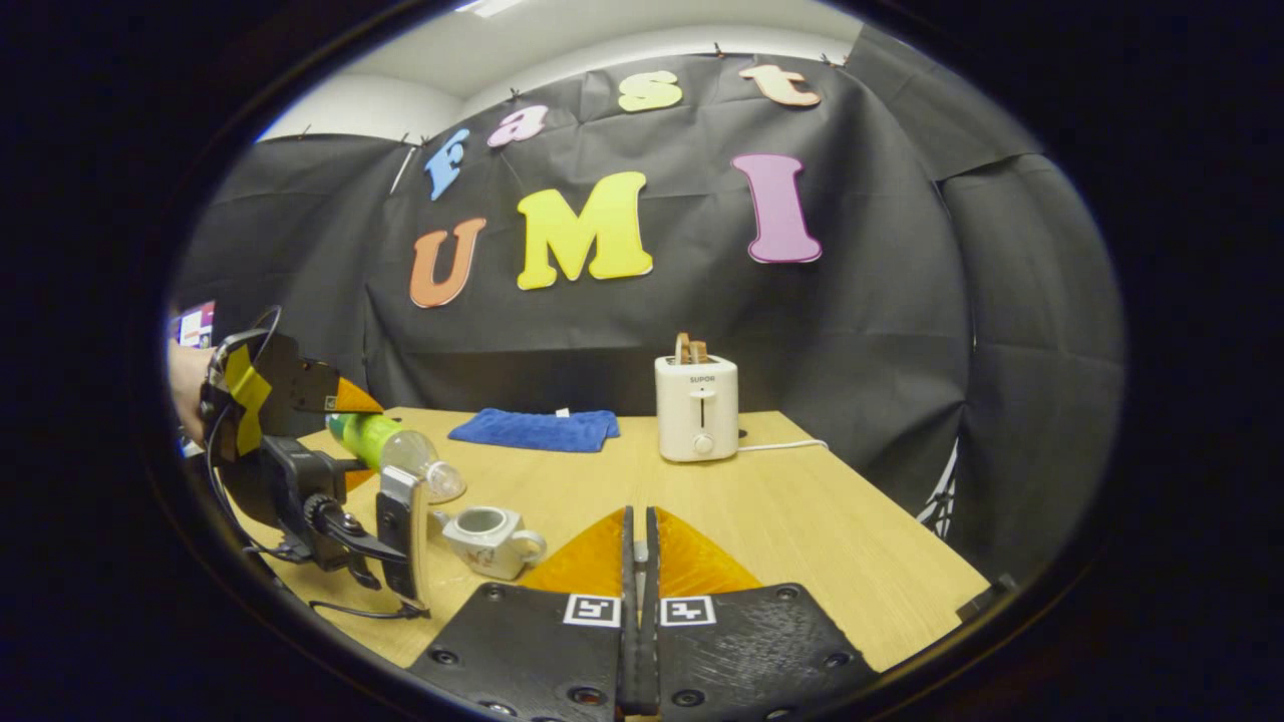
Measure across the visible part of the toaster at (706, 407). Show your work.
Physical span ~ 12.2 cm
Edge pixels: (657, 409), (738, 407)
Apparent span = sqrt((738 - 657)**2 + (409 - 407)**2) = 81 px
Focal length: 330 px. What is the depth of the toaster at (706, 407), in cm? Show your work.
Distance = focal length * physical span / apparent span = 330 * 12.2 / 81 = 49.7 cm
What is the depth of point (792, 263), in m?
0.572
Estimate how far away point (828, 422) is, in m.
0.653
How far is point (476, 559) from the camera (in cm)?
20.2
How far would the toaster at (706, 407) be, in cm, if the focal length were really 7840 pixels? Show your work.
Distance = focal length * physical span / apparent span = 7840 * 12.2 / 81 = 1180.8 cm
